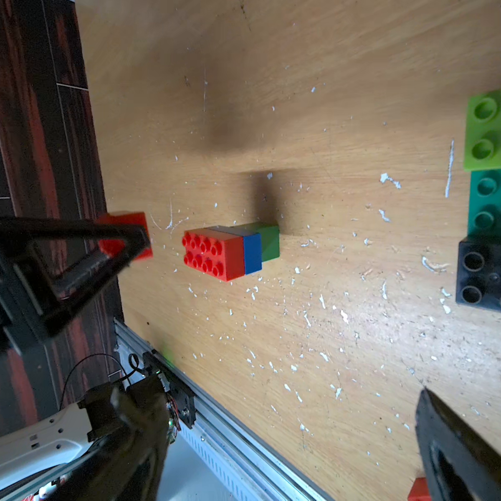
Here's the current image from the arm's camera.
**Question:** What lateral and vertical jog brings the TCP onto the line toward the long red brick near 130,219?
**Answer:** left: 12 centimeters, up: 1 centimeter

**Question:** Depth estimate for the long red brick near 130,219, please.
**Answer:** approx. 21 centimeters

